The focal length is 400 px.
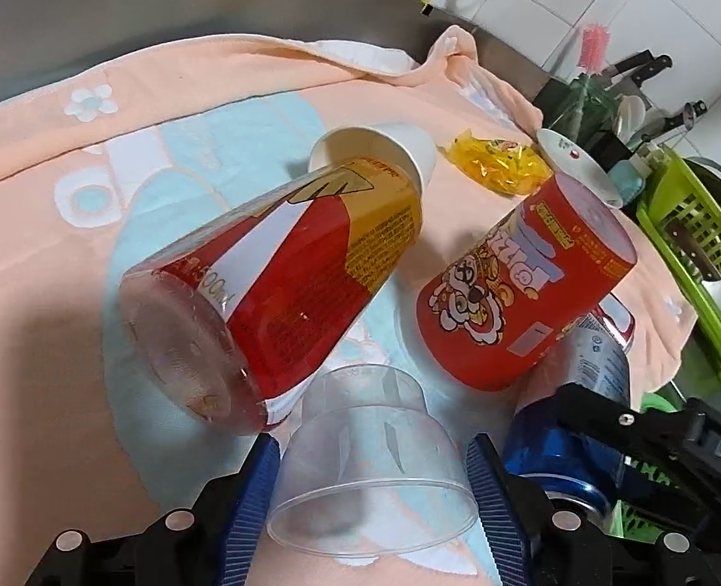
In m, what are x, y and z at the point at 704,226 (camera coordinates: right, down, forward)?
(0.522, -0.122, 0.438)

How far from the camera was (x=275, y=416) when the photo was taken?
11.6 cm

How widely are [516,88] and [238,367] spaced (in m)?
0.705

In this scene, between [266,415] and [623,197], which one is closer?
[266,415]

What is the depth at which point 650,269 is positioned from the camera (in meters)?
0.481

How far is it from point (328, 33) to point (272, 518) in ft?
1.586

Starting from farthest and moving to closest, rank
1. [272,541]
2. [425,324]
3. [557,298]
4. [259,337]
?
[425,324] > [557,298] > [272,541] > [259,337]

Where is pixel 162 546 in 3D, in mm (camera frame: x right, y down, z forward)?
(-40, 49, 60)

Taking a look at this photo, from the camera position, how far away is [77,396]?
12.8 cm

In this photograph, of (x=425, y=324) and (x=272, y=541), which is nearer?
(x=272, y=541)

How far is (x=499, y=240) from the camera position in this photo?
17.3 centimetres

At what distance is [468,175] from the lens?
1.255ft

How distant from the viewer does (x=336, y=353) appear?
0.195 metres

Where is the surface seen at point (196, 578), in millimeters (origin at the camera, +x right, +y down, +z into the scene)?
(-32, 53, 57)

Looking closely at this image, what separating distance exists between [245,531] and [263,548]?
63 millimetres

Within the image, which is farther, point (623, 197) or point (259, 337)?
point (623, 197)

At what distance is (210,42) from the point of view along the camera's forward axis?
27.6 centimetres

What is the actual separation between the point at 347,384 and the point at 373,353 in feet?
0.262

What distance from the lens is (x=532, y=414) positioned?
0.172m

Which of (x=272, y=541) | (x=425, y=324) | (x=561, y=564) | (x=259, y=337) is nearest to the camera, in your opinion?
(x=561, y=564)

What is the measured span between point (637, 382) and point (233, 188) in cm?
38.1

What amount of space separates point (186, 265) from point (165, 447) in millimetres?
77

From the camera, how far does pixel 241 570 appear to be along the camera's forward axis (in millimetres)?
71
